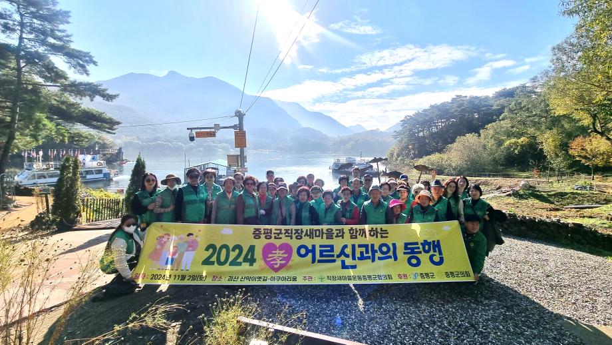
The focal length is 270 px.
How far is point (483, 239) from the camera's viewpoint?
4.25 meters

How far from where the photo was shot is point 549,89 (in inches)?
947

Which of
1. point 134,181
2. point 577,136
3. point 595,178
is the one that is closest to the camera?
point 134,181

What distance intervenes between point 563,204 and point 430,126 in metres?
52.1

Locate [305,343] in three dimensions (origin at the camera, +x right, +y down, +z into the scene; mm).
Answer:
(-10, 1765, 2748)

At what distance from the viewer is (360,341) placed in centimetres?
317

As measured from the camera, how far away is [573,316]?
3.83 meters

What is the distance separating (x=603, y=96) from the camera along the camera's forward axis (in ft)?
34.5

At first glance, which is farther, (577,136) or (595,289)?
(577,136)

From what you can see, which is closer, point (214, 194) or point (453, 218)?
point (453, 218)

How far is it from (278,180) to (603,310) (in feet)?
20.3

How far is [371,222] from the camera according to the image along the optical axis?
457cm

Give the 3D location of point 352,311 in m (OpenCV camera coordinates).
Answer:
(0.67, 1.97, 3.77)

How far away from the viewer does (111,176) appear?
163 ft

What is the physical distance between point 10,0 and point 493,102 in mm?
74741

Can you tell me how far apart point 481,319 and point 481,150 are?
38797 mm

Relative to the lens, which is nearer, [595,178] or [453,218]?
[453,218]

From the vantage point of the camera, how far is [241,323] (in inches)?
113

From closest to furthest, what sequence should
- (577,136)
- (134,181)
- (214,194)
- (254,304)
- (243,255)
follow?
1. (254,304)
2. (243,255)
3. (214,194)
4. (134,181)
5. (577,136)

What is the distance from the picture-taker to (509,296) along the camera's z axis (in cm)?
426

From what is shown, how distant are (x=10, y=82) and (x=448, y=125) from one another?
6522 cm

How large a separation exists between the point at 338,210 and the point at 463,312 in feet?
7.58

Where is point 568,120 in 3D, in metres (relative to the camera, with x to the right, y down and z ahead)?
(29.46, -5.86, 29.83)
